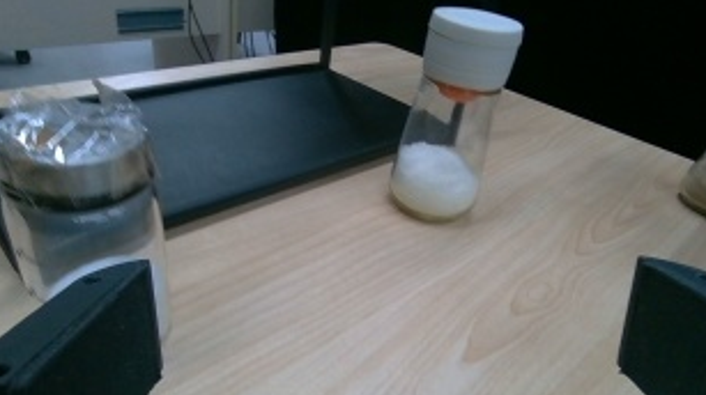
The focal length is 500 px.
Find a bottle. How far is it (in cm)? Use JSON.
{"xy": [472, 42], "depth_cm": 28.0}
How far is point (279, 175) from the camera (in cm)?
36.4
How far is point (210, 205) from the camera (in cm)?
32.7
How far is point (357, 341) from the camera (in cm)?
26.2
